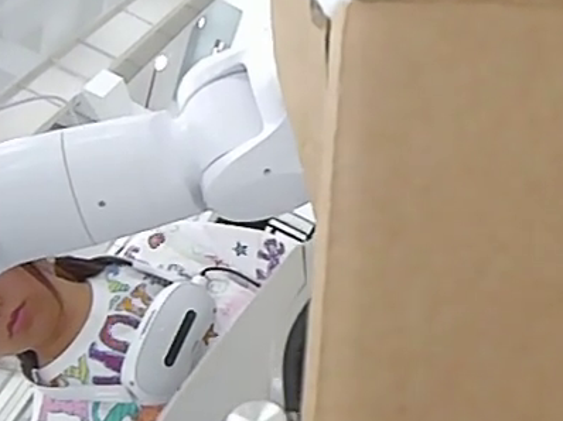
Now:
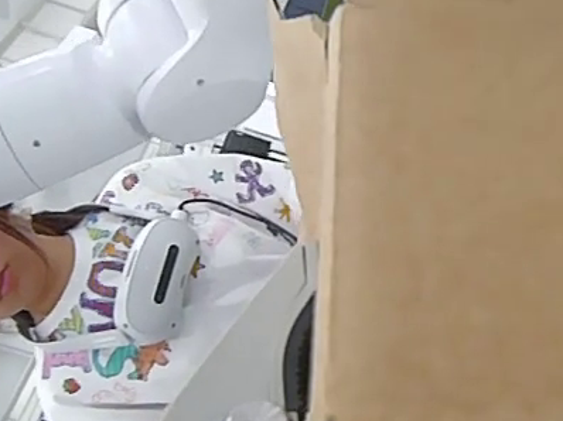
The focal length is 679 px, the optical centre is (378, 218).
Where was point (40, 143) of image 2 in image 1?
[105, 204]
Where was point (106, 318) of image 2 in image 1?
[113, 372]
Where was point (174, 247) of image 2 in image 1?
[191, 313]
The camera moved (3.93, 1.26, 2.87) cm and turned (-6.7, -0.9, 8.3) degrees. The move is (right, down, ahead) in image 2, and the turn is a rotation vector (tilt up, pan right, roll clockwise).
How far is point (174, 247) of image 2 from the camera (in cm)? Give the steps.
Match in image 1: (191, 313)
Lens distortion: small
Corrected for the turn = (191, 313) rotated by (6.7, 0.9, -8.3) degrees = (214, 258)
Parallax in x = 214 − 174 = 40 px
Pixels from centre = 214 − 378 = -164 px
Depth = (focal length × move right − pixels from centre × move ahead) ÷ parallax = (679 × 3.93 − (-164) × 2.87) ÷ 40 = (2668.47 − (-470.68)) ÷ 40 = 3139.15 ÷ 40 = 78.5 cm
